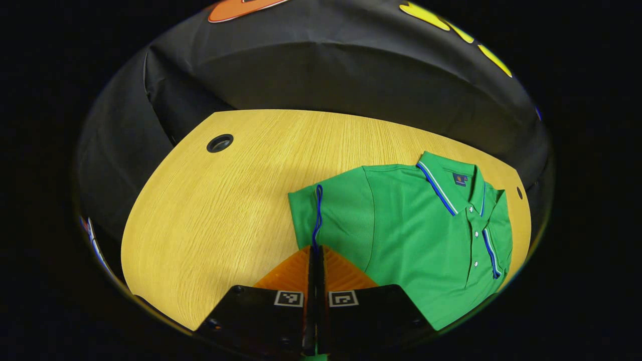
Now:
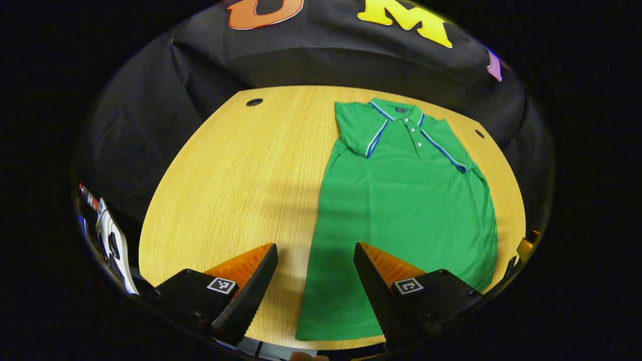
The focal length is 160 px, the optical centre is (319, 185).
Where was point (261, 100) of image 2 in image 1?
[231, 138]
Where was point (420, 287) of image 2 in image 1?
on the gripper
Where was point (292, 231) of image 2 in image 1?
out of view
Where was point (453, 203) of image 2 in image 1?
out of view
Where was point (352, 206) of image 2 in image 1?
out of view
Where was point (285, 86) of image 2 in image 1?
[277, 109]
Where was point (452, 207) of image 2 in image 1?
out of view
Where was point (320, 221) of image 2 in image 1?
out of view
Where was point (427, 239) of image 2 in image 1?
out of view
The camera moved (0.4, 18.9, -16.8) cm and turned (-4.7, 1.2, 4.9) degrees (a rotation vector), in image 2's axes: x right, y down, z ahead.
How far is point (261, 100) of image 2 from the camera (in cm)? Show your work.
In image 1: (231, 138)
Lens distortion: too large to triangulate
Depth by eye ≈ 40.4 cm
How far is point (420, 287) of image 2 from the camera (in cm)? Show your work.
In image 1: it moves with the camera, so can't triangulate
Depth by eye ≈ 5.7 cm
